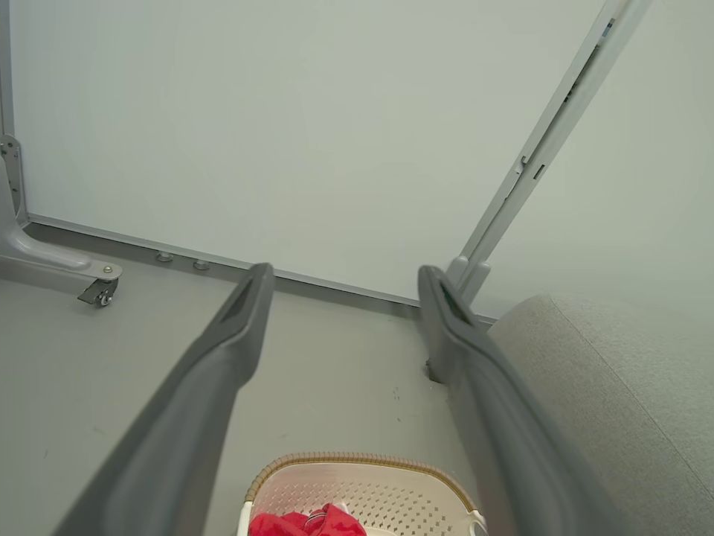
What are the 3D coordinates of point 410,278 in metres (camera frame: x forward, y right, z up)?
(0.922, 0.133, -0.027)

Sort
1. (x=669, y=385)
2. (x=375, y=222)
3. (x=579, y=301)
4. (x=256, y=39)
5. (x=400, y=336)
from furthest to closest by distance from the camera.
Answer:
(x=400, y=336) → (x=375, y=222) → (x=579, y=301) → (x=256, y=39) → (x=669, y=385)

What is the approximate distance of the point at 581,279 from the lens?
1007 millimetres

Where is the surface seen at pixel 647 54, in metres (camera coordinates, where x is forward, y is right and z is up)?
(0.695, 0.560, 0.410)

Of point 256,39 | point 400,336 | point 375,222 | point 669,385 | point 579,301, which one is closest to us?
point 669,385

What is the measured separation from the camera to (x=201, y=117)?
64.2 centimetres

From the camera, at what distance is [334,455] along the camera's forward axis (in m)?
0.47

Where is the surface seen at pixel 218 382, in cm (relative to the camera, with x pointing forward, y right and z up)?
(7.1, -2.7, -2.3)

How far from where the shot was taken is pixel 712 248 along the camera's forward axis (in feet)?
3.31

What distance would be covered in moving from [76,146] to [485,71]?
30.39 inches

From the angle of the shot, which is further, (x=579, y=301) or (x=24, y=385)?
(x=579, y=301)

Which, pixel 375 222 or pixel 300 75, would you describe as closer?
pixel 300 75

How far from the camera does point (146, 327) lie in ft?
2.25

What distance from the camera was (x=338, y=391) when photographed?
2.421ft

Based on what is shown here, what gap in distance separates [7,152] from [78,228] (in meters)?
0.19

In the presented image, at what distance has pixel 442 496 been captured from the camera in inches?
19.70

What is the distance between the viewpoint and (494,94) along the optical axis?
699 millimetres

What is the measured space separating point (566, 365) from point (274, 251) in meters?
0.60

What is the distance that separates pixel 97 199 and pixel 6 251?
0.592ft

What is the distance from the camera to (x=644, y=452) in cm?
45.0

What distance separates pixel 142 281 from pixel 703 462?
3.132 feet

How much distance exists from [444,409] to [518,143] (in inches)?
22.88

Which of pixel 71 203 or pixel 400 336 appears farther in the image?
pixel 400 336
